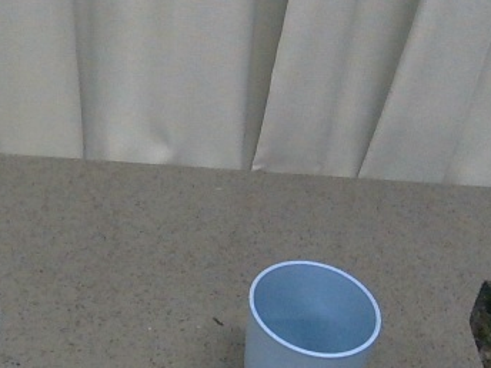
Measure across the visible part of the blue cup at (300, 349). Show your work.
Physical size ≈ 7.1 cm
Edge pixels: (246, 345), (367, 356)
Size in the image = √((367 − 246)² + (356 − 345)²) = 121 px
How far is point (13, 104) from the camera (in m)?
0.63
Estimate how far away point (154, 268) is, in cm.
51.8
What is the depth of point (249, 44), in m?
0.58
